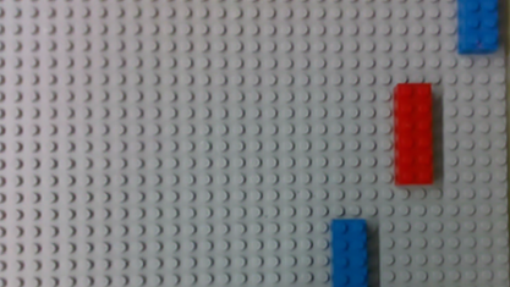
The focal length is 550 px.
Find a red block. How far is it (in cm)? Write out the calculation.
Location: (412, 92)
Endpoints: (413, 83), (413, 183)
Size in pixels = 183 - 83 = 100 px
Actual size ≈ 4.6 cm
Distance from the camera = focal length * actual size / size in pixels = 550 * 4.6 / 100 = 25.3 cm
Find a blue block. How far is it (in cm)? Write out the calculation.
Location: (350, 228)
Endpoints: (333, 269), (367, 269)
Size in pixels = 367 - 333 = 34 px
Actual size ≈ 1.6 cm
Distance from the camera = focal length * actual size / size in pixels = 550 * 1.6 / 34 = 25.9 cm
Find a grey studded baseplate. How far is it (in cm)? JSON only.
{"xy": [146, 138], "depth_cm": 26.1}
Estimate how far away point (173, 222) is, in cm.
26.0
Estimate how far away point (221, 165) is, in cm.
26.1
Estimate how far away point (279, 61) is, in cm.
26.4
